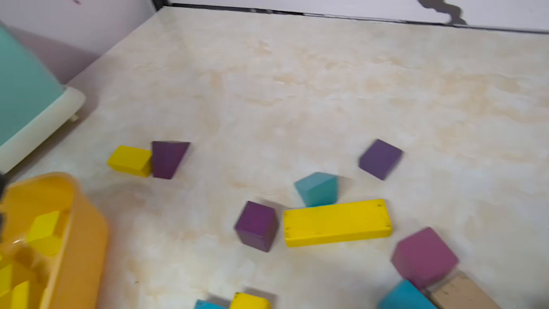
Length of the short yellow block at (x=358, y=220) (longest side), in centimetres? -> 9.1 cm
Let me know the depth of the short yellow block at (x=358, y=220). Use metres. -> 0.238 m
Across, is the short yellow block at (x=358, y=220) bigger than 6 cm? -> no
